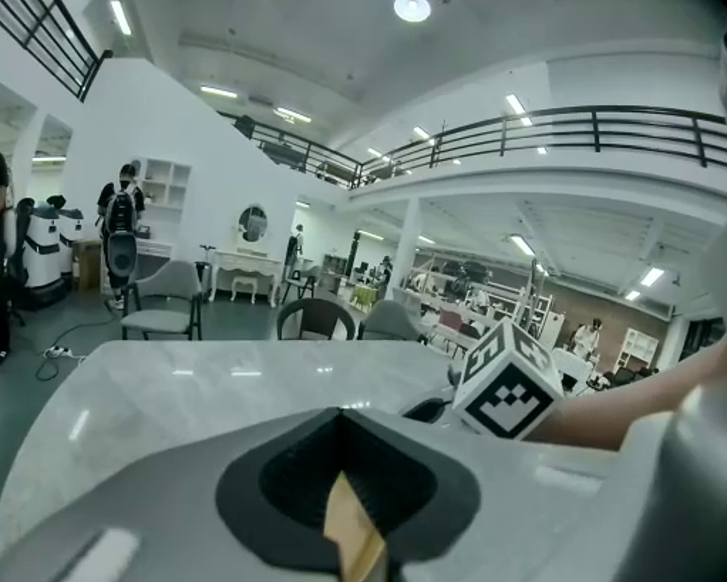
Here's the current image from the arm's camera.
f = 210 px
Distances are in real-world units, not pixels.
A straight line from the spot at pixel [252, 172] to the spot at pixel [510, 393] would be 3.74 m long.
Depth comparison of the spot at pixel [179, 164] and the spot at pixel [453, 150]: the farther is the spot at pixel [453, 150].
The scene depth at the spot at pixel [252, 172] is 2.82 m.
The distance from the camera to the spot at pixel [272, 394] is 0.38 m.
